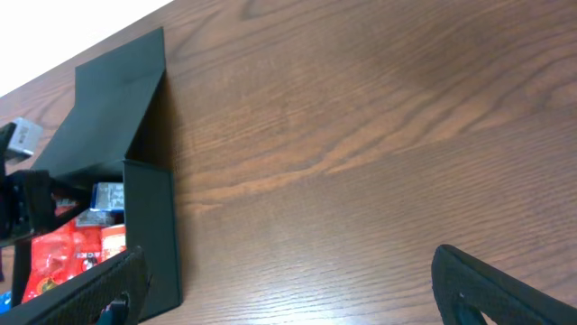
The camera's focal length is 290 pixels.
[INFO] real distance pixel (397, 260) to pixel (425, 21): 26.5 cm
[INFO] range to pixel (533, 122): 27.6 cm
[INFO] 3D dist pixel (211, 125) to pixel (494, 176): 33.5 cm
[INFO] lens-to-pixel (494, 176) distance: 27.9 cm
[INFO] Euclidean pixel (307, 66)–pixel (39, 244): 40.8 cm
[INFO] closer to camera (pixel (425, 21) vs pixel (211, 125)): pixel (425, 21)
